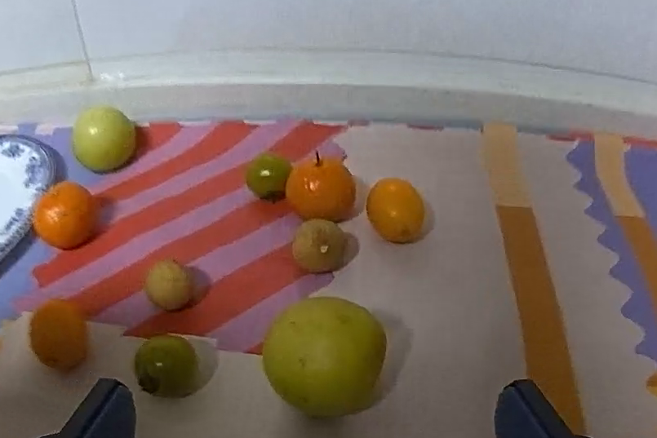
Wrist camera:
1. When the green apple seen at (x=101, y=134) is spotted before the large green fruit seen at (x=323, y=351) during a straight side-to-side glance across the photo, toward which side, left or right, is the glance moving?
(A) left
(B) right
(B) right
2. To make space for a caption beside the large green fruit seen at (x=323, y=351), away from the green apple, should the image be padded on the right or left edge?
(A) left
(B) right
(B) right
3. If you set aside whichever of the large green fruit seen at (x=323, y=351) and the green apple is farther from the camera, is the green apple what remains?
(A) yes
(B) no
(B) no
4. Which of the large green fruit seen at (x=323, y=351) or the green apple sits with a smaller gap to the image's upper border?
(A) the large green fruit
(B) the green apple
(B) the green apple
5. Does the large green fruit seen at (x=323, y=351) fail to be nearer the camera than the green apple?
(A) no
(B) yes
(A) no
